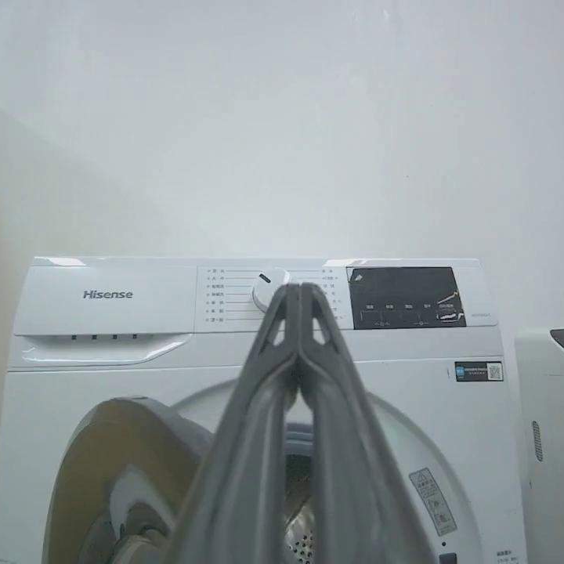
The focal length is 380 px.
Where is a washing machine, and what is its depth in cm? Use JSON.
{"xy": [137, 327], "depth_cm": 44.4}
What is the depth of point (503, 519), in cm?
44.5
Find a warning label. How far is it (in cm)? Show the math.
Pixel: (425, 486)
Edges: (418, 471), (449, 532)
Size in the image = √((449 - 418)² + (532 - 471)²) = 68 px
Physical size ≈ 8.1 cm
Distance = focal length · physical size / size in the image = 380 · 8.1 / 68 = 45.3 cm
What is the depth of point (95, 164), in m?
0.91
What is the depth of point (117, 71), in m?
0.95
